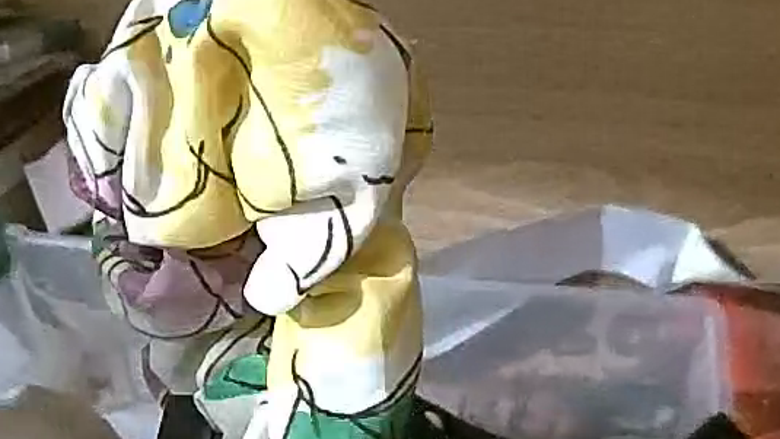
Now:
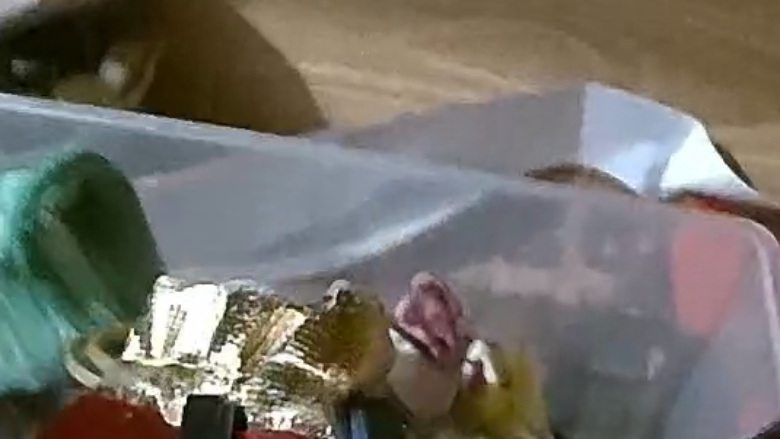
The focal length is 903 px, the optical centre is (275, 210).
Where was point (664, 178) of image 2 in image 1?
[674, 275]
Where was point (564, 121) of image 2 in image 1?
[586, 237]
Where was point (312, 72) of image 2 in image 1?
hidden
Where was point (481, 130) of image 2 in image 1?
[518, 249]
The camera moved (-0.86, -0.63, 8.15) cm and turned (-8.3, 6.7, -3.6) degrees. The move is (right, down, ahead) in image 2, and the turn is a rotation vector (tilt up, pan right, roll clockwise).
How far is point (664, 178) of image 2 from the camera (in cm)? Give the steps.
Same point in image 1: (674, 275)
Lens distortion: too large to triangulate
Estimated depth ≈ 28.5 cm
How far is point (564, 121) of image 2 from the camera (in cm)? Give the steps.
Same point in image 1: (586, 237)
Lens distortion: too large to triangulate
Estimated depth ≈ 28.3 cm
